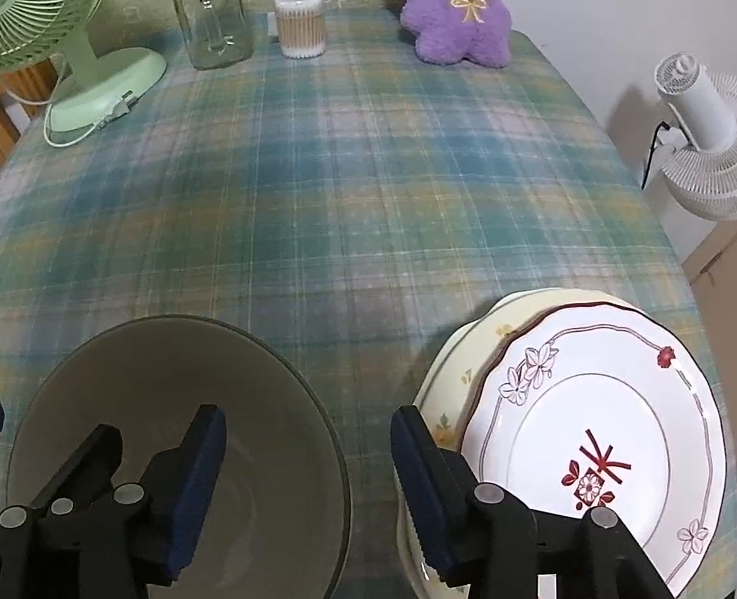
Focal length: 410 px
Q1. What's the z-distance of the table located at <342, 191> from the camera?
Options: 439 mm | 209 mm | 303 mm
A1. 303 mm

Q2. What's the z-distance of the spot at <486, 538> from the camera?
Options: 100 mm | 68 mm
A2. 68 mm

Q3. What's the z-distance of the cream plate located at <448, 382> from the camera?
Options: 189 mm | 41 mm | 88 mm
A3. 189 mm

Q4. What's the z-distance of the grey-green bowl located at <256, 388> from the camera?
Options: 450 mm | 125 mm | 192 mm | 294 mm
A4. 125 mm

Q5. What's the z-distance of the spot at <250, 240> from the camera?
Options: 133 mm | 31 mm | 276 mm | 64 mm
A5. 276 mm

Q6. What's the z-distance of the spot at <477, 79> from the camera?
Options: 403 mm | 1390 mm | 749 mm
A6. 403 mm

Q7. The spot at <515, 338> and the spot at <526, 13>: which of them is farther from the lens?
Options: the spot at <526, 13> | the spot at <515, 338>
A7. the spot at <526, 13>

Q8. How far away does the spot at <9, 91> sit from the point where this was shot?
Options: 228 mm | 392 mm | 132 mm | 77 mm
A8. 392 mm

